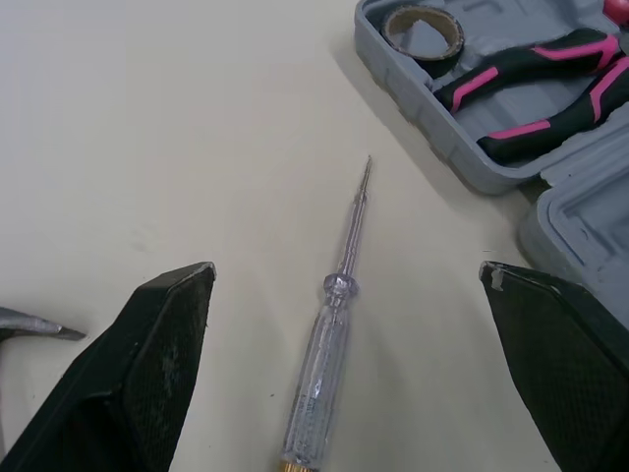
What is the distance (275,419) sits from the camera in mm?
129

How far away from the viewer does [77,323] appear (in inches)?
5.29

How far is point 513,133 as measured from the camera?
0.160 metres

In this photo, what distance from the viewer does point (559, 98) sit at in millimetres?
181

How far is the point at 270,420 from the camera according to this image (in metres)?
0.128

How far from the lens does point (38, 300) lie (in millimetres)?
136

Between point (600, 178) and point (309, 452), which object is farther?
point (600, 178)

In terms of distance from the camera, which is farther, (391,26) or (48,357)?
(391,26)

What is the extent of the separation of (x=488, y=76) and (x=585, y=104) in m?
0.044

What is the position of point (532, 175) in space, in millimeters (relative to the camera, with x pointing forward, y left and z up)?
(153, -86, 24)

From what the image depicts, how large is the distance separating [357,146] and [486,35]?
0.303 feet

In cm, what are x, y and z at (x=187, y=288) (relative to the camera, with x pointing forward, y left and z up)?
(8.1, 2.7, -1.1)

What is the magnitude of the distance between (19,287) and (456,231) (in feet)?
0.546

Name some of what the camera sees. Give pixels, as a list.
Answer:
- clear screwdriver (328, 333)

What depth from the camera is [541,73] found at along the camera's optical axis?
0.185 metres

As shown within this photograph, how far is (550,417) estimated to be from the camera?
7.2 centimetres

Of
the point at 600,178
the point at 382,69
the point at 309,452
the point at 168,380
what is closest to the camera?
the point at 168,380

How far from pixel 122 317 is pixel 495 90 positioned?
0.182 metres
